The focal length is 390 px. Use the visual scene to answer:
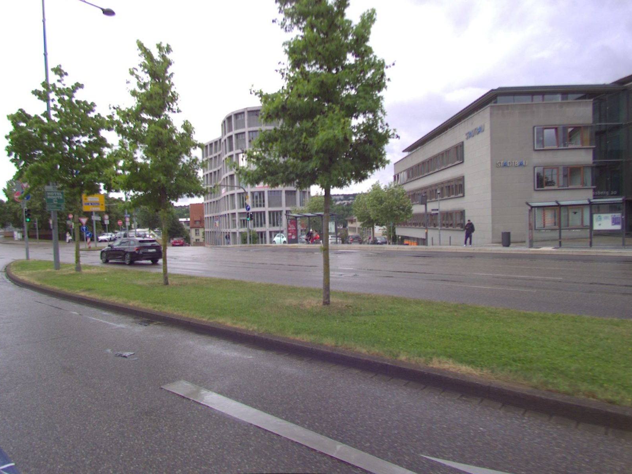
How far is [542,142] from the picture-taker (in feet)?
111

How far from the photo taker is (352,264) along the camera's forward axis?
21456 millimetres

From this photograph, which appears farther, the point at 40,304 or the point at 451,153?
the point at 451,153

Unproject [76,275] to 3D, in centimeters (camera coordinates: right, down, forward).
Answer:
(-920, 142, 1449)

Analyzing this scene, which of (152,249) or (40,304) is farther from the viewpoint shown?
(152,249)

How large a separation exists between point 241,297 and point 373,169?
3957mm

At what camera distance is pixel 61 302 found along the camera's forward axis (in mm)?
9298

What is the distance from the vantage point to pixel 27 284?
40.3 ft

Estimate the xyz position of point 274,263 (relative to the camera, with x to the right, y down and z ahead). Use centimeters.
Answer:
(-232, 143, 2183)

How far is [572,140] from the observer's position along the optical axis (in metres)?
35.4

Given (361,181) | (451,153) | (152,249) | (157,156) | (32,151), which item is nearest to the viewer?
(361,181)

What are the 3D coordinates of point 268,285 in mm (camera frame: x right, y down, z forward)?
(-1411, 1390, 11615)

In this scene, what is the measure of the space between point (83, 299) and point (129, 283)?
3193 millimetres

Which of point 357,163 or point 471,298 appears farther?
point 471,298

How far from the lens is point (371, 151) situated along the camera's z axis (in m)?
7.83

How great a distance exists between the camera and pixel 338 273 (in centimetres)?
1608

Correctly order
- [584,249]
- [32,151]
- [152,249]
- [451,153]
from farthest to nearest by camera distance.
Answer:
[451,153], [584,249], [152,249], [32,151]

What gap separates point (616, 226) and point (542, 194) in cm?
1088

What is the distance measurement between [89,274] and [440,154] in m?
38.7

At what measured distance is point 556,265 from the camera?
18.3 metres

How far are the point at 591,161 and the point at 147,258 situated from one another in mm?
35026

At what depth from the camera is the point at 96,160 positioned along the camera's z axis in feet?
49.9

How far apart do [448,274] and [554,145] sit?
97.7 ft
